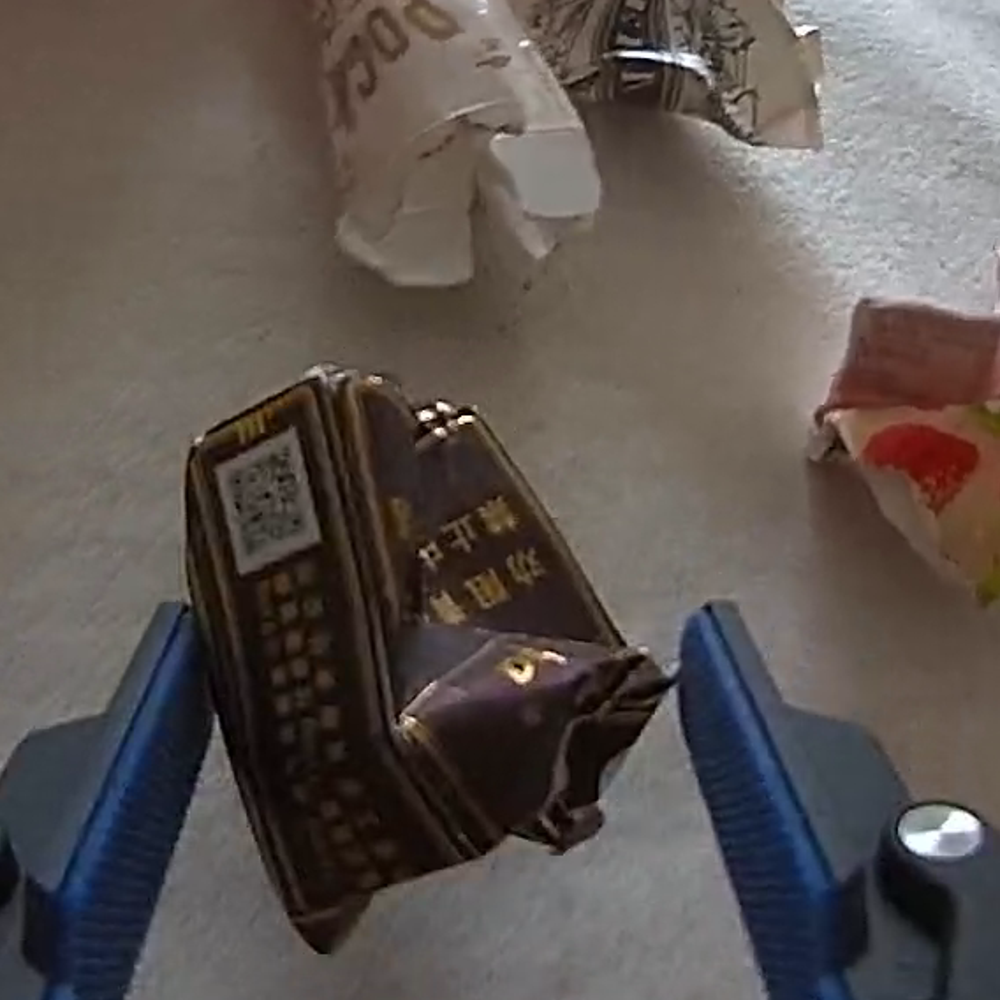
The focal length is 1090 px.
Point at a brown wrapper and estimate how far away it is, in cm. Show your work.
Position in the image: (398, 643)
Edge pixels: (296, 381), (497, 847)
Apparent span = sqrt((497 - 296)**2 + (847 - 381)**2) = 508 px
True span ~ 5.5 cm
Distance from the camera = focal length * true span / apparent span = 1090 * 5.5 / 508 = 11.8 cm
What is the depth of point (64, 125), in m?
0.199
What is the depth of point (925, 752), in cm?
17.6
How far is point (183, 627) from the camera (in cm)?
11.5
